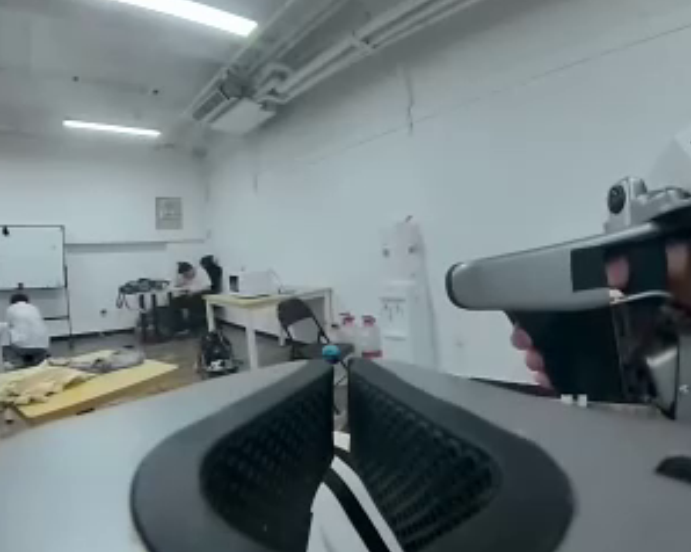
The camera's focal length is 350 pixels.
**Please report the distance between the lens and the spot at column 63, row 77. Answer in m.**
Maybe 3.132 meters.

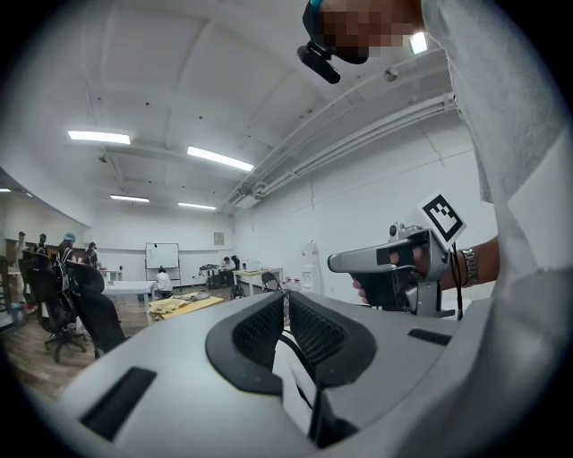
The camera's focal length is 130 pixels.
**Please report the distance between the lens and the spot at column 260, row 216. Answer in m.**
Maybe 4.585 meters.

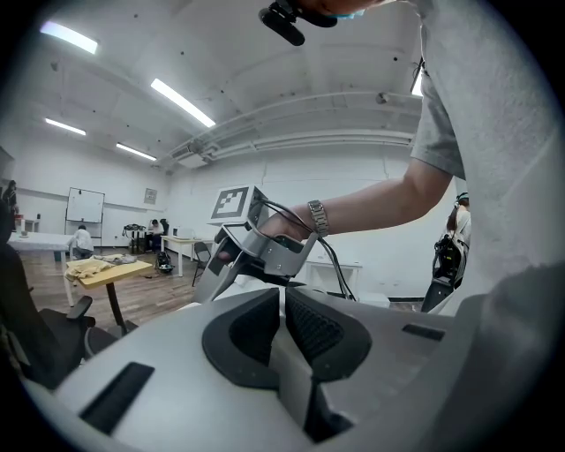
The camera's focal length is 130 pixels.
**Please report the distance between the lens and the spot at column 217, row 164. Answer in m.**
Maybe 3.541 meters.

